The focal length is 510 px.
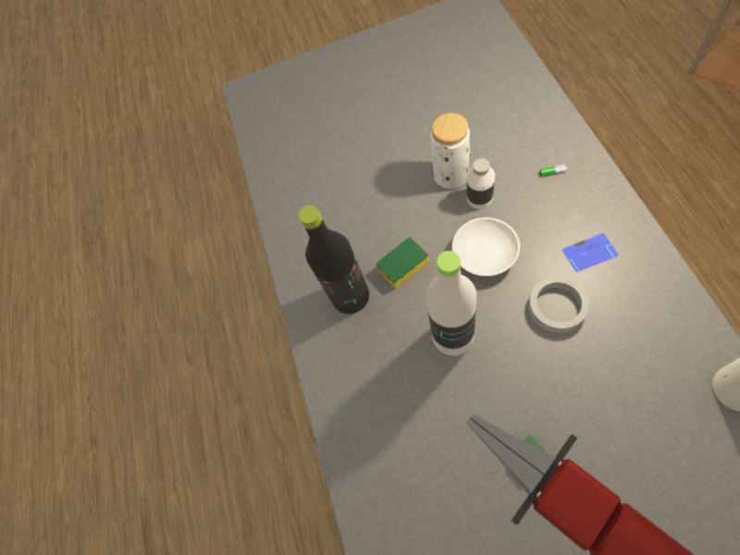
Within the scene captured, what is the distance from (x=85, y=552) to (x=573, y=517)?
1.58 m

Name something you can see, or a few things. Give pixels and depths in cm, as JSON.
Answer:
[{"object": "bottle", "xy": [451, 306], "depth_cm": 73.2}, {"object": "jar", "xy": [450, 150], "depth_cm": 94.8}, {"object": "card", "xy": [589, 252], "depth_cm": 95.5}]

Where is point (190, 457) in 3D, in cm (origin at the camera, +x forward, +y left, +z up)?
(156.2, 55.1, -55.1)

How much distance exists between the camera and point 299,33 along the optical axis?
7.552 ft

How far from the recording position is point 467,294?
0.73 m

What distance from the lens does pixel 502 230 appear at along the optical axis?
984mm

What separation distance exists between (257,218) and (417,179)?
1.173 feet

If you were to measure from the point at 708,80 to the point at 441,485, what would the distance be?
1.82m

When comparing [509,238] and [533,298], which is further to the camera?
[509,238]

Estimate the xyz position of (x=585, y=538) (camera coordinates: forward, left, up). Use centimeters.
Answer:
(43.2, -18.3, -22.1)

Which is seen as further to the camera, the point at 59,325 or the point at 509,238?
the point at 59,325

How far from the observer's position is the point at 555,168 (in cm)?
102.8

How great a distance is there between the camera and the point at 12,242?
2053 millimetres

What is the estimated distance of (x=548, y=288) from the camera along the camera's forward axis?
935 millimetres

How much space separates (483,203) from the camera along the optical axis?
1.01 metres

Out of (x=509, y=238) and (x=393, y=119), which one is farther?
(x=393, y=119)

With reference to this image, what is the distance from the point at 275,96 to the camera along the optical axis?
126.5 cm

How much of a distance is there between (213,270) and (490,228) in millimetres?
1165
